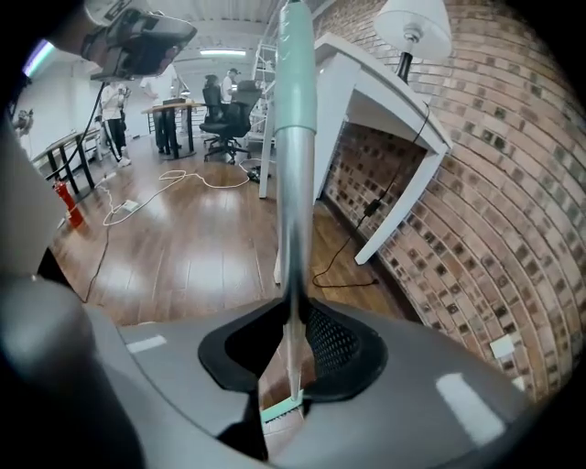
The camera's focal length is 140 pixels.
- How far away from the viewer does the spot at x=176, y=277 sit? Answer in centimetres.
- Estimated at 49.6cm.
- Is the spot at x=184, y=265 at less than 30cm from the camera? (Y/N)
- N
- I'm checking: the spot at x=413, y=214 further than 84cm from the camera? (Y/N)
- N
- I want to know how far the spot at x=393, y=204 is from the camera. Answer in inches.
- I'd estimate 24.9in.
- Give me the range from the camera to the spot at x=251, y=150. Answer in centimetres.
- Somewhere near 214.8cm.
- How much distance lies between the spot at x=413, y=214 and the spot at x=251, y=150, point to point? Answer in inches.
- It's about 96.9in.
